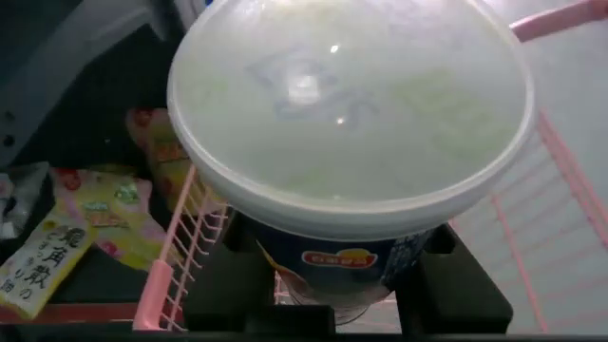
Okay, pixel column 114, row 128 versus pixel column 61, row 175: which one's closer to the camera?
Pixel column 61, row 175
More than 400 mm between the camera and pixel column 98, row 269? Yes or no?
Yes
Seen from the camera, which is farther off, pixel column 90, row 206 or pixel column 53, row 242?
Pixel column 53, row 242
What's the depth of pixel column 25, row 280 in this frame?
534 mm
